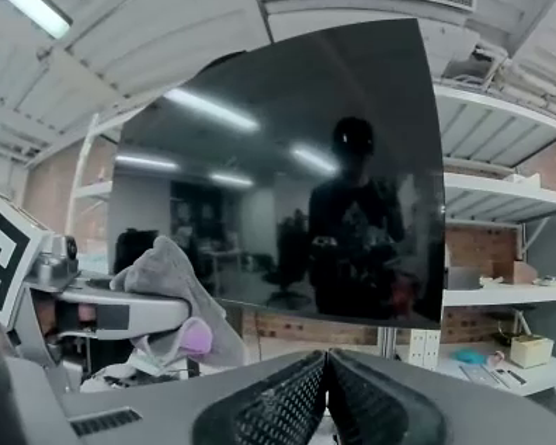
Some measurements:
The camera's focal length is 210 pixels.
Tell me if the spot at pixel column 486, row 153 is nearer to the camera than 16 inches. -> No.
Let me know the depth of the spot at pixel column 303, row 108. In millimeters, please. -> 474 millimeters.
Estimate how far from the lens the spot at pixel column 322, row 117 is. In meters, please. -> 0.451 meters.
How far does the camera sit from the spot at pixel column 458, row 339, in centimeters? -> 101.5 centimeters.
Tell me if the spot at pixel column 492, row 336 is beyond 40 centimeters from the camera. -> Yes.
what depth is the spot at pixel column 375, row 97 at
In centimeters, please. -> 40.0 centimeters.
